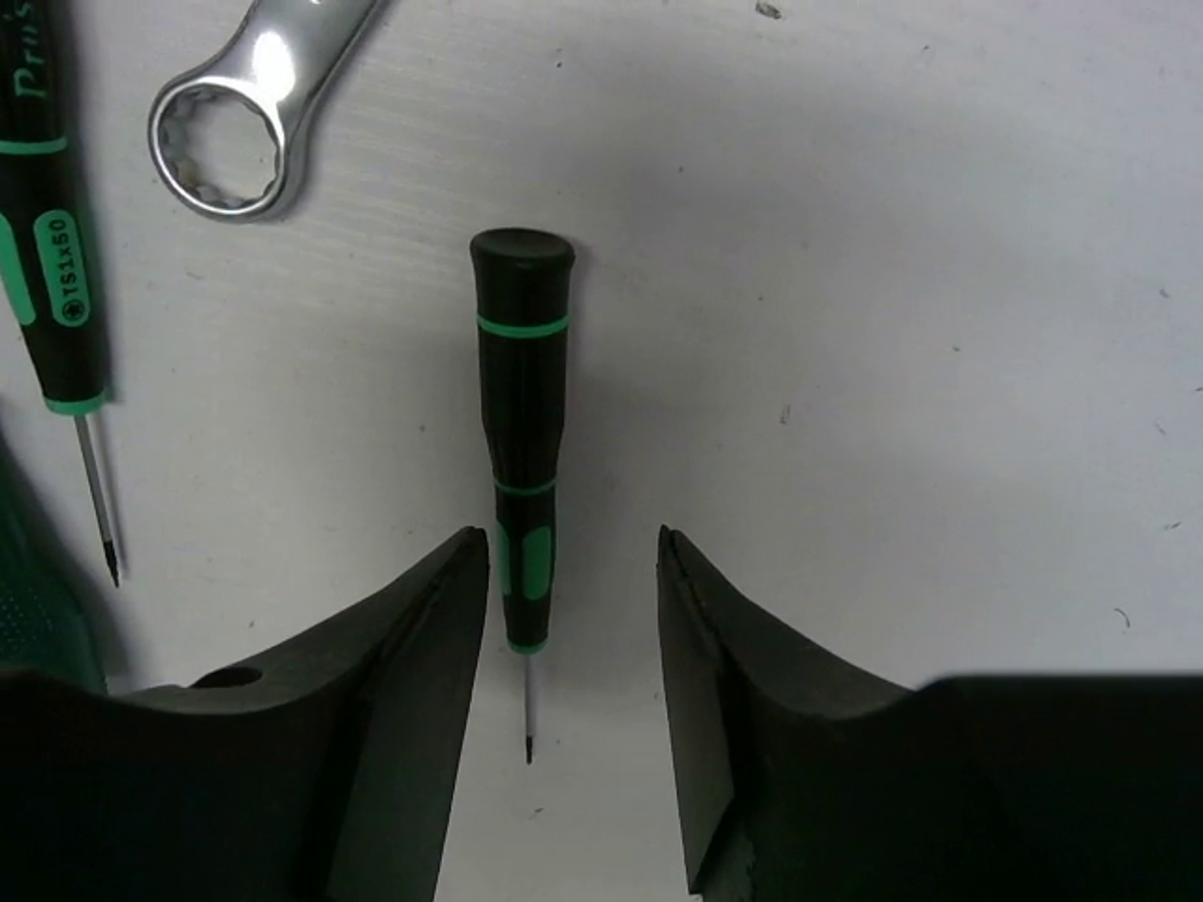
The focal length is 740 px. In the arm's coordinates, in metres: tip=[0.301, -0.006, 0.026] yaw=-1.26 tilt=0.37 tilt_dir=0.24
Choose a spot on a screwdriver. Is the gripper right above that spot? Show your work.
Screwdriver: at (44, 267)
Going straight down, the gripper lands at: (571, 500)
Offset right in the picture ≈ -0.089 m
Offset up in the picture ≈ 0.055 m
Picture right, in the arm's axes = (cos(yaw), sin(yaw)) = (cos(-1.26), sin(-1.26)) = (0.306, -0.952)
Picture up, in the arm's axes = (-sin(yaw), cos(yaw)) = (0.952, 0.306)
Move = offset right × picture right + offset up × picture up = -0.089 × (0.306, -0.952) + 0.055 × (0.952, 0.306) = (0.025, 0.102) m
Goal = tip + move = (0.301, -0.006) + (0.025, 0.102) = (0.326, 0.096) m
Distance to move = √(0.025² + 0.102²) = 0.105 m
Lined up (within 0.02 m)? 0.105 ≥ 0.02, so no
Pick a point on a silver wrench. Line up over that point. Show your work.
Silver wrench: at (277, 64)
Going straight down, the gripper lands at: (571, 500)
Offset right in the picture ≈ -0.045 m
Offset up in the picture ≈ 0.085 m
Picture right, in the arm's axes = (cos(yaw), sin(yaw)) = (cos(-1.26), sin(-1.26)) = (0.306, -0.952)
Picture up, in the arm's axes = (-sin(yaw), cos(yaw)) = (0.952, 0.306)
Move = offset right × picture right + offset up × picture up = -0.045 × (0.306, -0.952) + 0.085 × (0.952, 0.306) = (0.067, 0.069) m
Goal = tip + move = (0.301, -0.006) + (0.067, 0.069) = (0.368, 0.063) m
Distance to move = √(0.067² + 0.069²) = 0.096 m
Lined up before moving (within 0.02 m)? 0.096 ≥ 0.02, so no
